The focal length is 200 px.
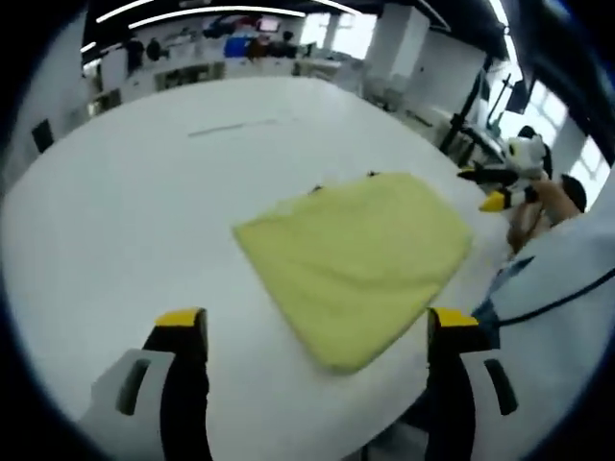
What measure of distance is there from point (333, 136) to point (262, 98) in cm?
31.7

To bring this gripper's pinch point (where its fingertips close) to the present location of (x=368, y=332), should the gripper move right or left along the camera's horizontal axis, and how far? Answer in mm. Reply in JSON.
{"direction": "right", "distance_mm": 56}

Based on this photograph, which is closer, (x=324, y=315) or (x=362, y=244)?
(x=324, y=315)

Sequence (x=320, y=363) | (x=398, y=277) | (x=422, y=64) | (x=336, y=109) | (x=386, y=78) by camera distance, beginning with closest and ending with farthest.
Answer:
(x=320, y=363) < (x=398, y=277) < (x=336, y=109) < (x=386, y=78) < (x=422, y=64)

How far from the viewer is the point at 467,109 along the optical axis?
1.906 ft

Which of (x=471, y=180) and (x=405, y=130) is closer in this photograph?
(x=471, y=180)

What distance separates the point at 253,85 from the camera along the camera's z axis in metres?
0.658

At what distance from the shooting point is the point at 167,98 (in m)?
0.499

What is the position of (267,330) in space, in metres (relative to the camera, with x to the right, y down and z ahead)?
(-0.044, 0.097, 0.165)

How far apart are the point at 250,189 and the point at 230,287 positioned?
0.476 feet

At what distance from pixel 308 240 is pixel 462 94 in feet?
15.869

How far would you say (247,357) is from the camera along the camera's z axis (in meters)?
0.144

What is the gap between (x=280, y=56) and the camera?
1771 millimetres

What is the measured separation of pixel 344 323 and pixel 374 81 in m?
3.724

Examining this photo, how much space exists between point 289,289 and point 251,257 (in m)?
0.053

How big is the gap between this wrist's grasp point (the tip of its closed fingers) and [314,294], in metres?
0.075

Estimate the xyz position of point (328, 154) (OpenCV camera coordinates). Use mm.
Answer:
(24, -137, 380)

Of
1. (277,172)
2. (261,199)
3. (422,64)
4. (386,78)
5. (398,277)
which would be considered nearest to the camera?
(398,277)

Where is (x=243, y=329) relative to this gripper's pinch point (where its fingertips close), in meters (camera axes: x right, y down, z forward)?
(-0.063, 0.046, 0.036)

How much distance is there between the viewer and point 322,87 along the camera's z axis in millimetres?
799

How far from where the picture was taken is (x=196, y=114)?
0.415 m

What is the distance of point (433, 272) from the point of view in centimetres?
24.6

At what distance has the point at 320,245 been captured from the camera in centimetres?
23.7

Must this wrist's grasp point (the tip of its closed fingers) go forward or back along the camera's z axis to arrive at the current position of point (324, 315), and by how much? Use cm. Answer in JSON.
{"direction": "forward", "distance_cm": 6.0}

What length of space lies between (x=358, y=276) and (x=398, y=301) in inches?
2.22

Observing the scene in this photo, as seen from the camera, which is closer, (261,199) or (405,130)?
(261,199)

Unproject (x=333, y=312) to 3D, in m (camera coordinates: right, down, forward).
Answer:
(0.018, 0.087, 0.188)
